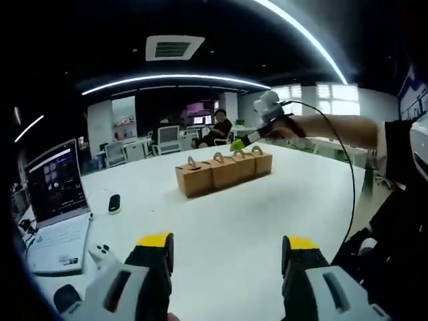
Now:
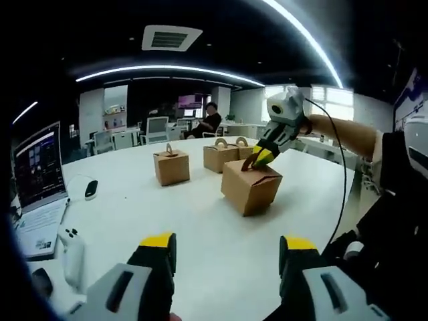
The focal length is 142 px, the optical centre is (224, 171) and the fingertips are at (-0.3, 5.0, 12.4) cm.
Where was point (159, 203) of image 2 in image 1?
[186, 215]
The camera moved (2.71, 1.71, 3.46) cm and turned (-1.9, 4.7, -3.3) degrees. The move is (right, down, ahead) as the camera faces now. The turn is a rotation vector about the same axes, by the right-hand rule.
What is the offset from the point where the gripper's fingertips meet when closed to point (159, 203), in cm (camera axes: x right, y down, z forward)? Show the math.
Match in image 1: (186, 215)
Lens distortion: too large to triangulate
Depth by eye ≈ 31.6 cm
Right of the camera ≈ -16.0 cm
Down from the camera ≈ 8.0 cm
From the fingertips = (right, down, depth) - fingertips = (-16.0, 8.0, 31.6) - (-0.3, 5.0, 12.4) = (-15.7, 3.0, 19.2) cm
Is that point where the fingertips would close? no
